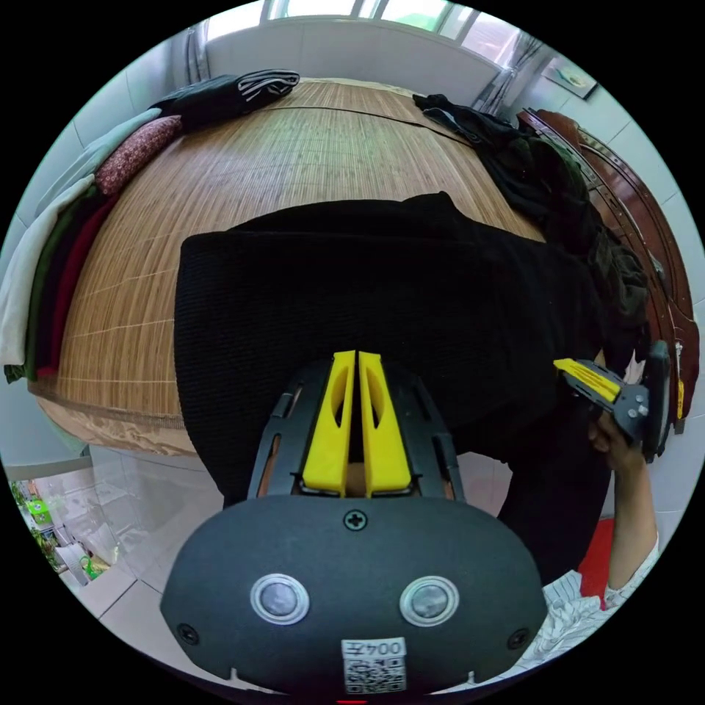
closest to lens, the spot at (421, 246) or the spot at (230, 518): The spot at (230, 518)
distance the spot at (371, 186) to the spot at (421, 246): 19.4 cm
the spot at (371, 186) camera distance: 29.7 cm
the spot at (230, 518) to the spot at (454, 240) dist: 34.1 cm
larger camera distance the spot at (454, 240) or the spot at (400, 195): The spot at (400, 195)
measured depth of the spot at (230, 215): 24.3 cm
